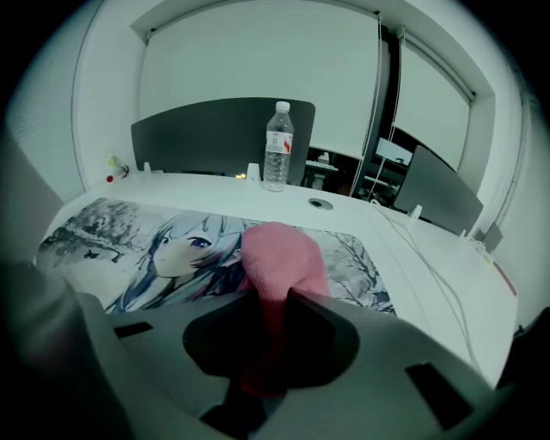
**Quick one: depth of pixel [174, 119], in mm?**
About 321 mm from the camera.

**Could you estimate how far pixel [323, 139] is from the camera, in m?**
Roughly 0.481 m.

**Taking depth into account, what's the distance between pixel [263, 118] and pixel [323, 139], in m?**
Close to 0.299 m.

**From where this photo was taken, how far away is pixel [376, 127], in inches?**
16.6 in or so.

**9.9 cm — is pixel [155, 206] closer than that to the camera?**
no

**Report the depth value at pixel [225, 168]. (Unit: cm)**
Estimated at 41.0 cm.

